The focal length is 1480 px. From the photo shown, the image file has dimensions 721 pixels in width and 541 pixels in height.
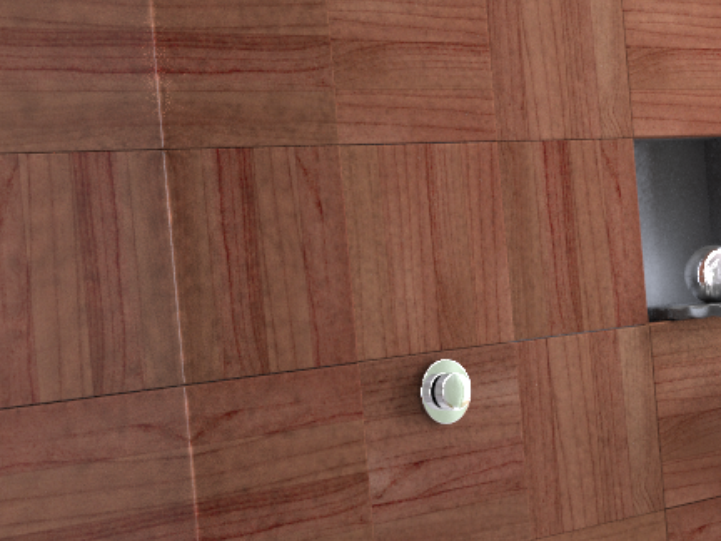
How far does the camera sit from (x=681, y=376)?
1.30m

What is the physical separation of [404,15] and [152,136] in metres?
0.53

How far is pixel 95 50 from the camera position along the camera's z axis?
193 centimetres

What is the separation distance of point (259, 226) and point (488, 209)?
412 mm

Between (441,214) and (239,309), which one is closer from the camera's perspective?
(441,214)

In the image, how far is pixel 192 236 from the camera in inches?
76.3

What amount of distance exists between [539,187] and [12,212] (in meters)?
0.74

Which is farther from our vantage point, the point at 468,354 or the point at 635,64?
the point at 468,354

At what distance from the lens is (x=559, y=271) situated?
1412mm

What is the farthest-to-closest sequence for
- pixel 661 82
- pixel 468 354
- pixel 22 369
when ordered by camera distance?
pixel 22 369, pixel 468 354, pixel 661 82

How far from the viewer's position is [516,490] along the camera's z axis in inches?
58.2

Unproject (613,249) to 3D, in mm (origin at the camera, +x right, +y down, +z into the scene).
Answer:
(228, -19, 1356)

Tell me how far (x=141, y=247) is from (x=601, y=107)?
2.59 ft

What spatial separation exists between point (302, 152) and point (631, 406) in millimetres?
554

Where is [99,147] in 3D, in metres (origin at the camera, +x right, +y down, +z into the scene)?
(-0.34, -0.16, 1.92)

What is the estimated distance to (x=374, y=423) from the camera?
165 centimetres

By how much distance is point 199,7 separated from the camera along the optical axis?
189 centimetres

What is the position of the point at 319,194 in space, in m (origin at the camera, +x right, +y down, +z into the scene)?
(-0.05, -0.09, 1.71)

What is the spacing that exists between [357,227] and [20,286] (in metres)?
0.47

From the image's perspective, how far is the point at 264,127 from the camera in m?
1.79

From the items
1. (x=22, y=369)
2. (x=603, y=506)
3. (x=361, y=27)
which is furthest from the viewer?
(x=22, y=369)

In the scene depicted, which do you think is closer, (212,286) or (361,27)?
(361,27)

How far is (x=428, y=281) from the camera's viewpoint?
156 cm
